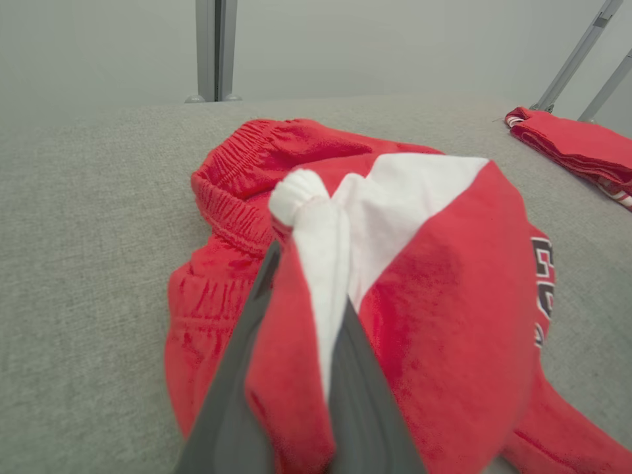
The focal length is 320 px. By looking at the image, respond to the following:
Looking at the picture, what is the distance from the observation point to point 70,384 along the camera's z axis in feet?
0.365

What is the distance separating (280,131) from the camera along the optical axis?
0.185 metres

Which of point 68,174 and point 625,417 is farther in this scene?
point 68,174

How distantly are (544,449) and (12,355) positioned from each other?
199 millimetres

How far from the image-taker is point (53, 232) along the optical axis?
15.2 cm

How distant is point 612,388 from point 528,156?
241mm

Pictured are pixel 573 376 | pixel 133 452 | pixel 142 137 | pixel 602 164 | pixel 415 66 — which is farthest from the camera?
pixel 415 66

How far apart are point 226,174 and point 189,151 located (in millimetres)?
72

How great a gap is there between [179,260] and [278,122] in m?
0.097

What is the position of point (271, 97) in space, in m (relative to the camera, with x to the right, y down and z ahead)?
(-0.090, -0.283, 0.637)

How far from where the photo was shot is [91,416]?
0.107 m

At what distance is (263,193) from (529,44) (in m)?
1.007

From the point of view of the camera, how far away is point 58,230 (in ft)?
0.505

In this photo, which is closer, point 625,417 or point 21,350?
point 21,350

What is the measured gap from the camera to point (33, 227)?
0.500 ft

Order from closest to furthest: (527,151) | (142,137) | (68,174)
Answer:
(68,174) → (142,137) → (527,151)

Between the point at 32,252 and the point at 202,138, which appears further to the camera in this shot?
the point at 202,138

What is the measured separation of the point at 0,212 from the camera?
15.5 cm

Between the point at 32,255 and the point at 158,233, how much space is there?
56mm

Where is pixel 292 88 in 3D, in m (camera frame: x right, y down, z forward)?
(-0.048, -0.303, 0.644)

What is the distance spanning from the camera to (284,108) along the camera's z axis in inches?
12.02

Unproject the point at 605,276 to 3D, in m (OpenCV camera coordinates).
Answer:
(0.200, 0.027, 0.222)

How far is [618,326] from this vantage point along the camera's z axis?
193mm
